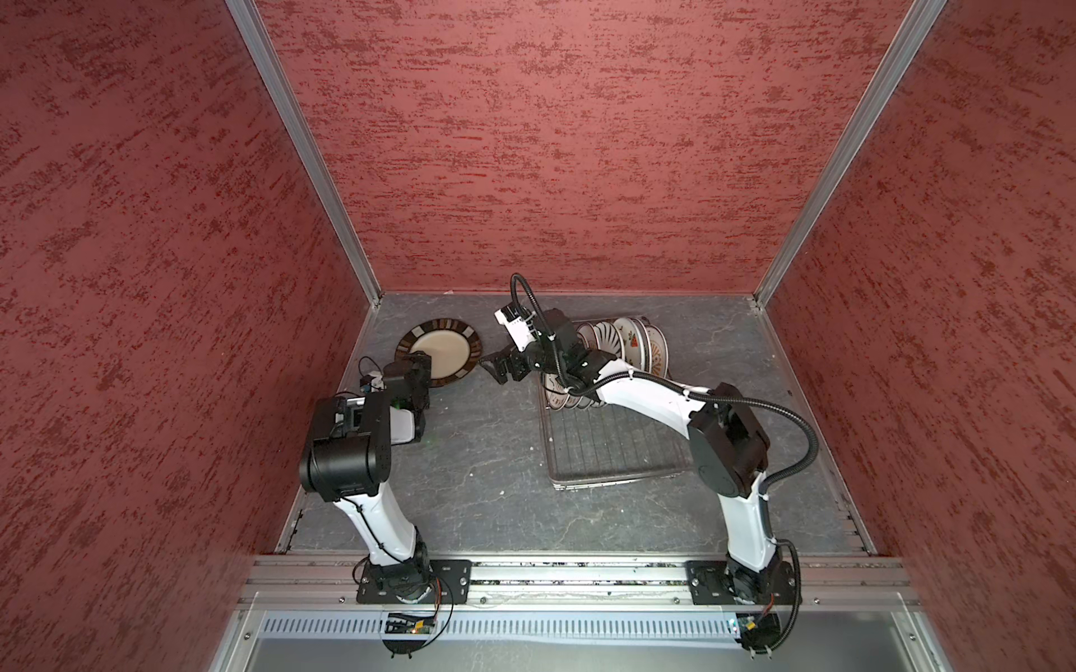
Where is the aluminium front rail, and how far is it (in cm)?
(513, 596), 73.8 cm
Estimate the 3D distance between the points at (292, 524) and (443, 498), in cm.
32.2
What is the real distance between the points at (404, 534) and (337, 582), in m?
0.261
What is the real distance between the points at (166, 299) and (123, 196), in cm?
14.2
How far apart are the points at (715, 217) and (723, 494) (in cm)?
76.8
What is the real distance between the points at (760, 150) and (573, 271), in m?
0.553
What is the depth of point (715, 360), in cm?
110.2
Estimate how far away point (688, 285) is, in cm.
126.3
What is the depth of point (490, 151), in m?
0.929
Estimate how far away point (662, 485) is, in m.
0.881
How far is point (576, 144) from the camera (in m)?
0.913
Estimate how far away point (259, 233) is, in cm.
78.3
